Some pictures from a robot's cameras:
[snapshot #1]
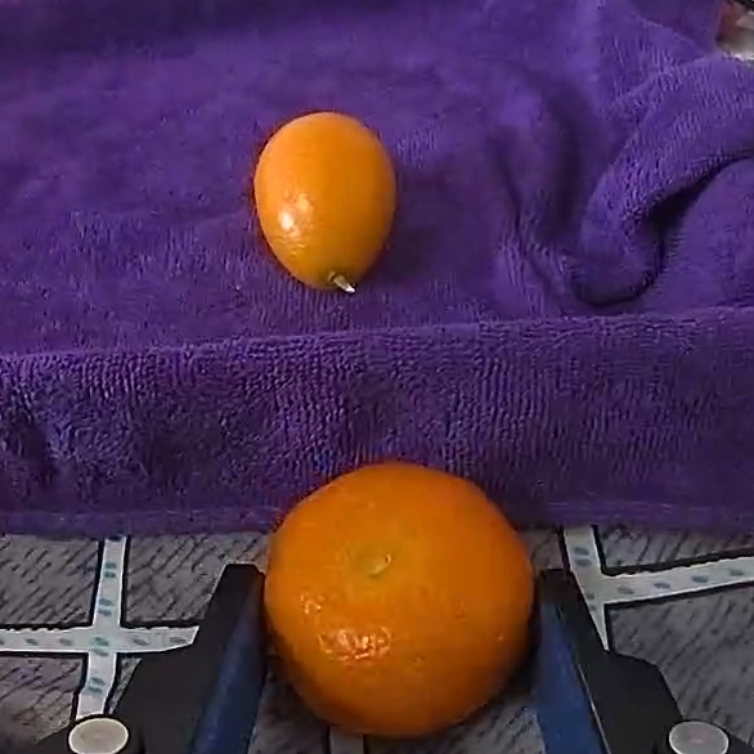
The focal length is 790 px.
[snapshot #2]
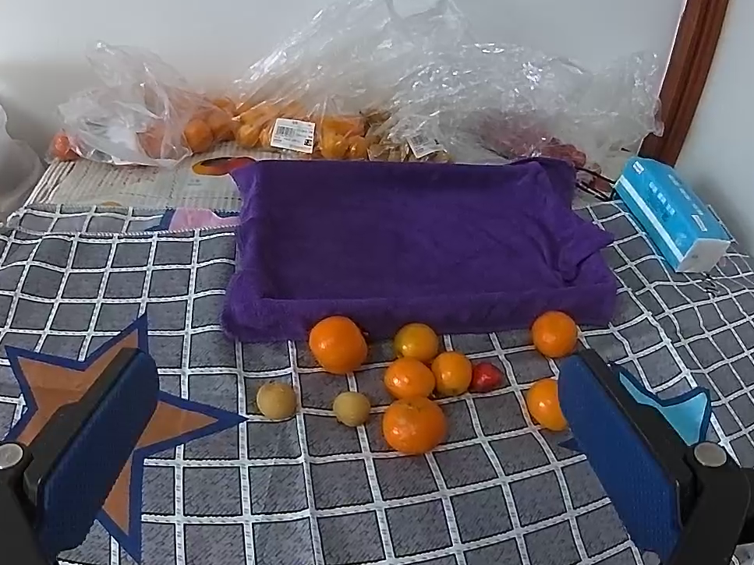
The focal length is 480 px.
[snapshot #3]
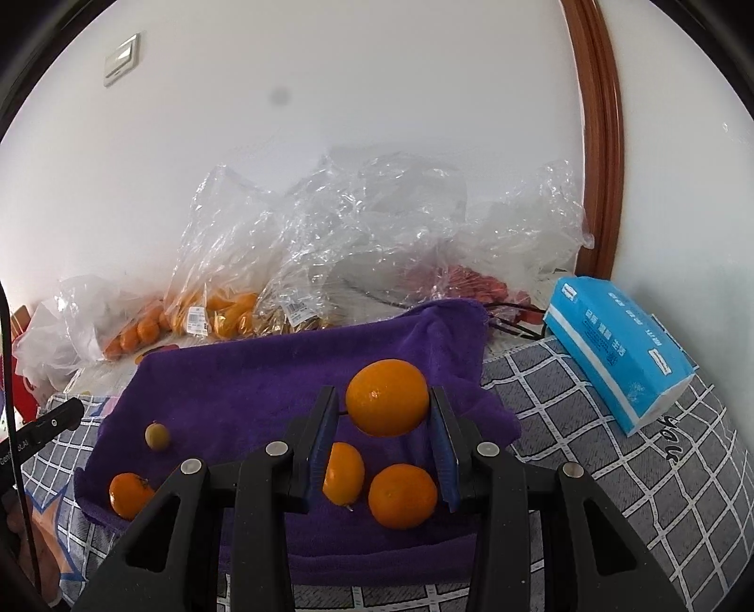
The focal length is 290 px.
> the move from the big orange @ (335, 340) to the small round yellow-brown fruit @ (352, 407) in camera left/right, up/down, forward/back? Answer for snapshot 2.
12 millimetres right; 41 millimetres down; 25 millimetres back.
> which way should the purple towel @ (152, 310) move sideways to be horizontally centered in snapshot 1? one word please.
Right.
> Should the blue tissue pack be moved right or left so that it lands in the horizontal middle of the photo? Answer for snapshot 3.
Left.
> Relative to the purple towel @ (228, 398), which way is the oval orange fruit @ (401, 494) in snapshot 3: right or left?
Right.
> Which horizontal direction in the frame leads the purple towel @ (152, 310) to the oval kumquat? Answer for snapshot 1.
Right.
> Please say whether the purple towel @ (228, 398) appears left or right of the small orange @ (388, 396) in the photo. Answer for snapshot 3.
Left.
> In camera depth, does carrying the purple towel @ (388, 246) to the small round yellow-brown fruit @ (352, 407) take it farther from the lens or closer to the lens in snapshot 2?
Closer.
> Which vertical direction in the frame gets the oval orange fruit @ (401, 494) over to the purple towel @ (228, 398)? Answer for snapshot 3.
Up.
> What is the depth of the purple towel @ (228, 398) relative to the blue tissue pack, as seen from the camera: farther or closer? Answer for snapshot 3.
Farther.
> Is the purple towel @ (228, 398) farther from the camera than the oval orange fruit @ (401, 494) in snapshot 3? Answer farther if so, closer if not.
Farther.
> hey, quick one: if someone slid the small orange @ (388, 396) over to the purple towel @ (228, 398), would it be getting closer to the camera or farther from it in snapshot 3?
Farther.
